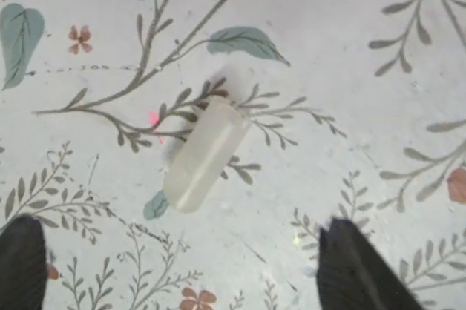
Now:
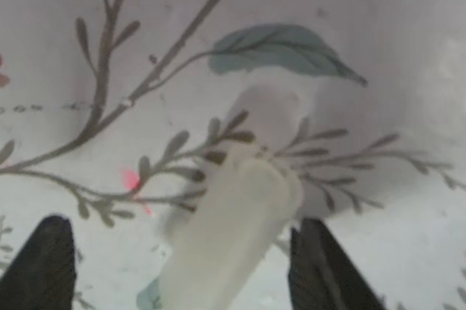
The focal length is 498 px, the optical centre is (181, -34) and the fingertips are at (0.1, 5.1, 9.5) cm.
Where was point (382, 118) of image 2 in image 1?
[297, 86]
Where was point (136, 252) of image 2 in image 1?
[149, 172]
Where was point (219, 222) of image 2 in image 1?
[201, 149]
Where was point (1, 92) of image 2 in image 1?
[86, 56]
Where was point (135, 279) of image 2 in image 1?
[145, 193]
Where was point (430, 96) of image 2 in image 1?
[322, 75]
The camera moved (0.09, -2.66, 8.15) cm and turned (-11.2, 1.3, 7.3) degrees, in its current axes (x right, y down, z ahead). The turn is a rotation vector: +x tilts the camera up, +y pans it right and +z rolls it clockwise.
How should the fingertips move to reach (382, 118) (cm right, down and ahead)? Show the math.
Match in image 1: (297, 86)
Lens distortion: small
Without the rotation = (297, 86) rotated by (11.2, -1.3, -7.3) degrees = (290, -28)
Parallax in y = -28 - 118 = -146 px
Pixels from centre = -28 - (-34) = 6 px
Depth = (focal length · move down - pixels from centre · move ahead) / parallax = (498 · (-2.66) - 6 · 8.15) / (-146) = (-1324.68 - 48.9) / (-146) = -1373.58 / (-146) = 9.4 cm
Right of the camera ≈ 3.8 cm
Down from the camera ≈ 2.7 cm
From the fingertips = (right, down, depth) - fingertips = (3.8, 2.7, 9.4) - (0.1, 5.1, 9.5) = (3.7, -2.4, -0.1) cm
Between the fingers? no
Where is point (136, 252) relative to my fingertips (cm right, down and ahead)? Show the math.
Match in image 1: (149, 172)
Lens distortion: small
Without the rotation = (149, 172) rotated by (11.2, -1.3, -7.3) degrees = (159, 69)
Parallax in y = 69 - 252 = -183 px
Pixels from centre = 69 - (-34) = 103 px
Depth = (focal length · move down - pixels from centre · move ahead) / parallax = (498 · (-2.66) - 103 · 8.15) / (-183) = (-1324.68 - 839.45) / (-183) = -2164.13 / (-183) = 11.8 cm
Right of the camera ≈ -1.1 cm
Down from the camera ≈ 6.3 cm
From the fingertips = (right, down, depth) - fingertips = (-1.1, 6.3, 11.8) - (0.1, 5.1, 9.5) = (-1.2, 1.2, 2.3) cm
Between the fingers? no
